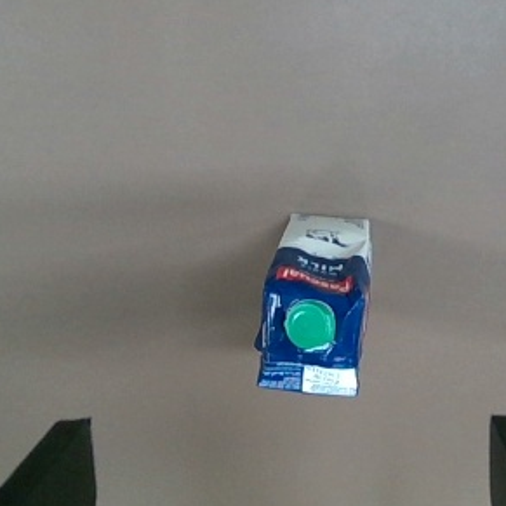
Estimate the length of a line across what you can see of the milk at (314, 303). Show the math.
Real span ~ 7.0 cm
Opposite edges: (265, 297), (367, 310)
Span in the image = sqrt((367 - 265)**2 + (310 - 297)**2) = 103 px
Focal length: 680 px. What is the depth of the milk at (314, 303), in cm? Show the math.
Depth = focal length * real span / span in the image = 680 * 7.0 / 103 = 46.2 cm
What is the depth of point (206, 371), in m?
0.669
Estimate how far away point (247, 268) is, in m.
0.651
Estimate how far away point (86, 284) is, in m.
0.659
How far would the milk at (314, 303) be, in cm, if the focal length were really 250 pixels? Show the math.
Depth = focal length * real span / span in the image = 250 * 7.0 / 103 = 17.0 cm
